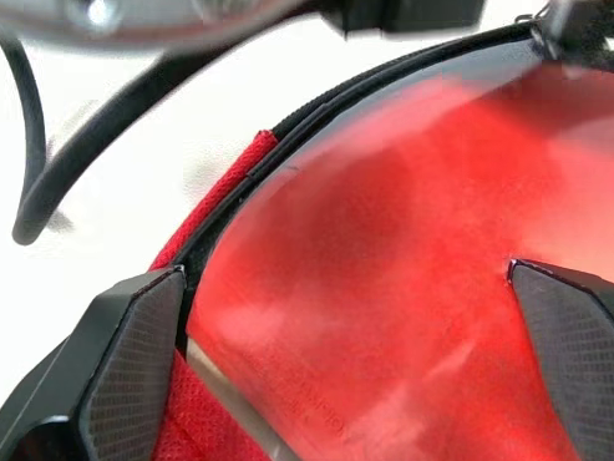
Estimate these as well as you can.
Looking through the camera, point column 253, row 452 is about 3 in away.
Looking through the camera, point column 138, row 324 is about 3 in away.
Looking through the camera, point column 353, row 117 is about 5 in away.
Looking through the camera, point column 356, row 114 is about 5 in away.
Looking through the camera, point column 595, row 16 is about 5 in away.
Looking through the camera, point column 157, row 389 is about 3 in away.
